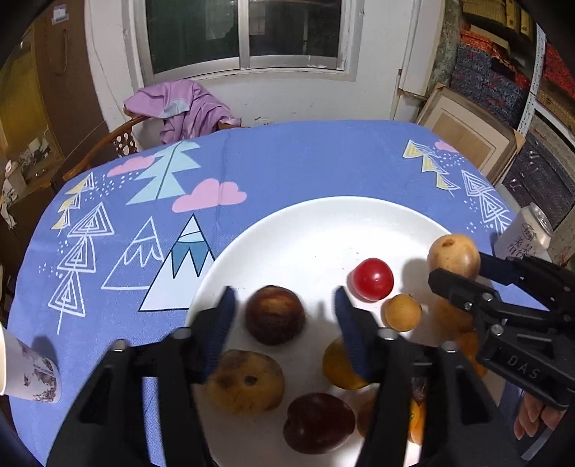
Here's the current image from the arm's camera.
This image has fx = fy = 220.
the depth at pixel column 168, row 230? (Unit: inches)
8.2 inches.
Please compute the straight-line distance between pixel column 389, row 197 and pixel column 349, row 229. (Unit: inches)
3.9 inches.
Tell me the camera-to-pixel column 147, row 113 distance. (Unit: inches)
25.4 inches.
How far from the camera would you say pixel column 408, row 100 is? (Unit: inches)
40.0 inches.
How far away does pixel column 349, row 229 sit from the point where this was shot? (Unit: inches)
7.6 inches.
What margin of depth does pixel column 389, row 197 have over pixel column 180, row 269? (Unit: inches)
2.5 inches.
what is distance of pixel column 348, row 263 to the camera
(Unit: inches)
7.2 inches.
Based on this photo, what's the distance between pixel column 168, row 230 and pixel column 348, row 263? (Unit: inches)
7.1 inches.
